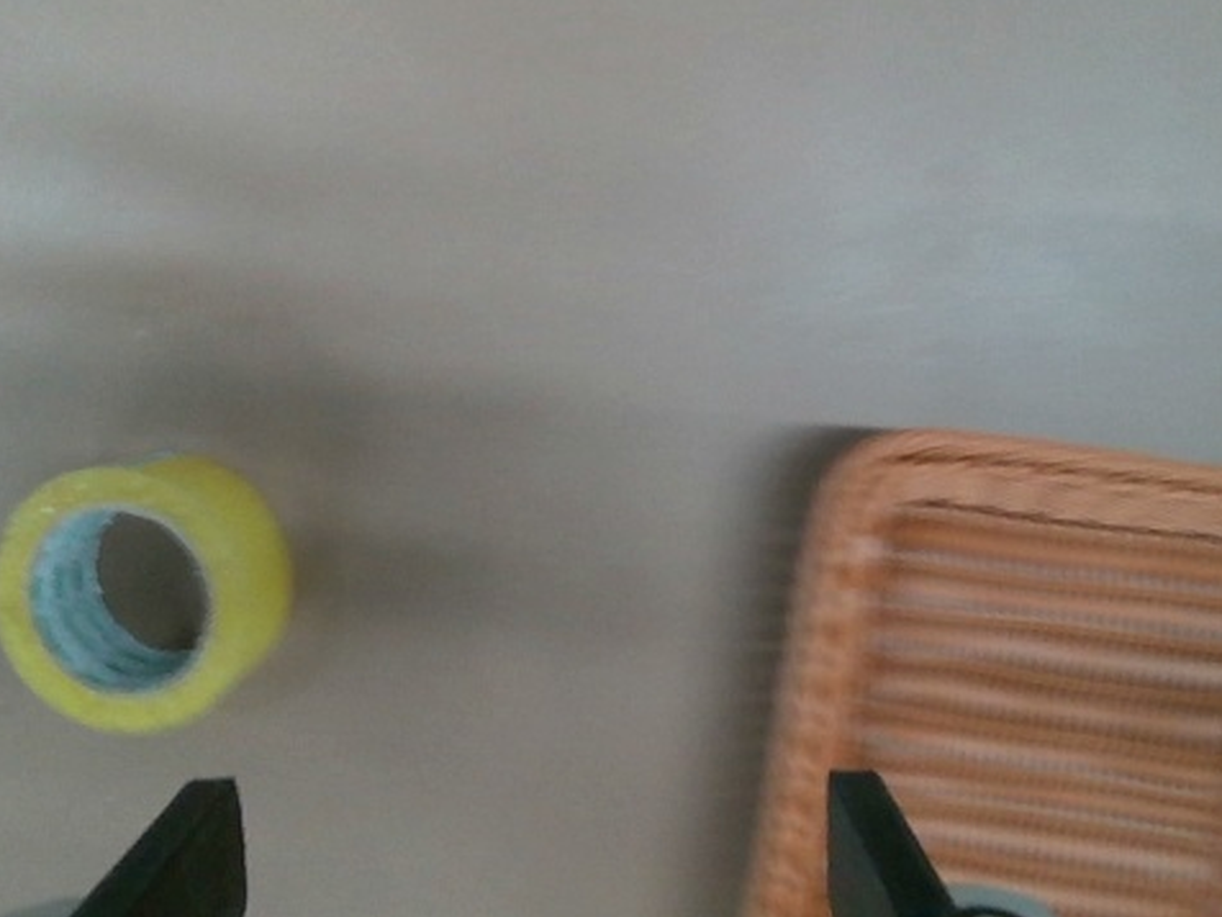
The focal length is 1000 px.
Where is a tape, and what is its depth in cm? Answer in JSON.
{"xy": [114, 681], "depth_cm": 38.3}
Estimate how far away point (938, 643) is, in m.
0.412
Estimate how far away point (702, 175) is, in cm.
40.5
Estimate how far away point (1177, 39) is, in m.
0.392
